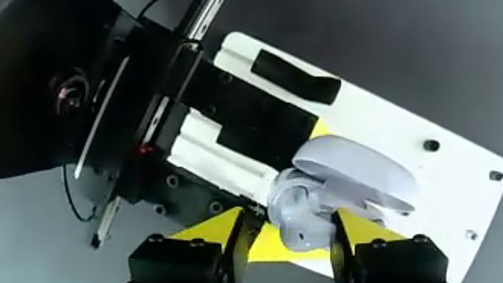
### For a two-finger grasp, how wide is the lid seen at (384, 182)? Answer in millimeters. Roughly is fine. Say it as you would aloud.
Fourteen millimetres.

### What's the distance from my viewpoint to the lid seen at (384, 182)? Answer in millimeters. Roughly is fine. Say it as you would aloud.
One hundred two millimetres.

